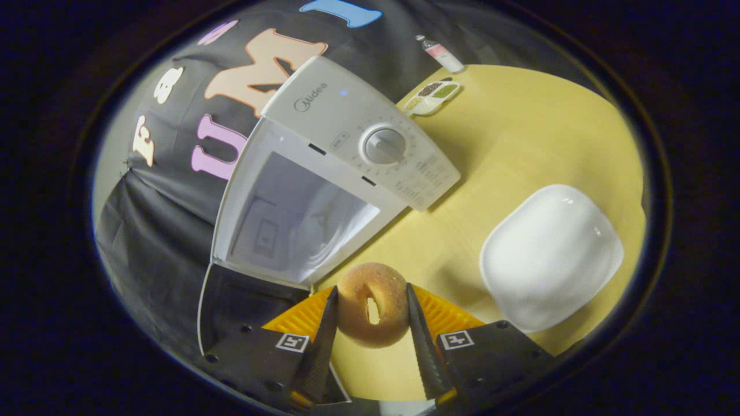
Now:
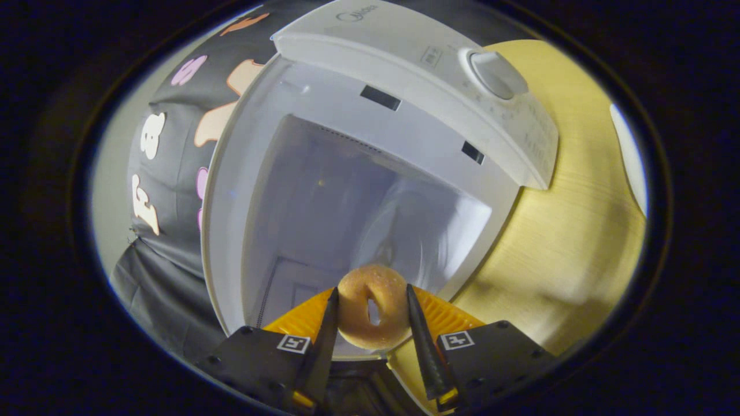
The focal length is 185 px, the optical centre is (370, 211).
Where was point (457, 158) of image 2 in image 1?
[359, 181]
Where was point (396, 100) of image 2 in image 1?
[325, 152]
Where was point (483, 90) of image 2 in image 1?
[365, 160]
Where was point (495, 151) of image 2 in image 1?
[381, 183]
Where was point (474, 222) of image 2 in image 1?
[371, 213]
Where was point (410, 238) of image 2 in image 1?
[341, 208]
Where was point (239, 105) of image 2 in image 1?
[248, 140]
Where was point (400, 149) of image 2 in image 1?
[323, 174]
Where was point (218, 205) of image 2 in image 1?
[234, 184]
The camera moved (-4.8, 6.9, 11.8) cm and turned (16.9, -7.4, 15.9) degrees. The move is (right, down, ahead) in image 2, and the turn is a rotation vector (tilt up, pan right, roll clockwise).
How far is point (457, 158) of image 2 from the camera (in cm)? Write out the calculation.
Same point in image 1: (359, 181)
Lens distortion: too large to triangulate
Estimated depth ≈ 11.1 cm
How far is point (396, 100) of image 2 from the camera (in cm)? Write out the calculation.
Same point in image 1: (325, 152)
Lens distortion: too large to triangulate
Estimated depth ≈ 8.8 cm
